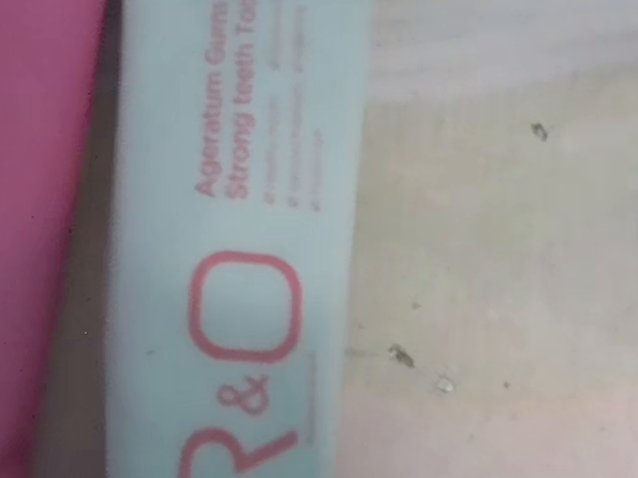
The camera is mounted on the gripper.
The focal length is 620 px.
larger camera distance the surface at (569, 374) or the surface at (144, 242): The surface at (569, 374).
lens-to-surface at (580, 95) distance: 129 millimeters.
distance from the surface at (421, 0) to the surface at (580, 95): 35 millimeters.
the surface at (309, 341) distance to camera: 87 millimeters.
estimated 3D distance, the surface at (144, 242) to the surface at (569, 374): 80 millimeters.
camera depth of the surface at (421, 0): 123 millimeters.
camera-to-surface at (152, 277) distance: 84 millimeters.
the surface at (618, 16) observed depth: 133 millimeters.
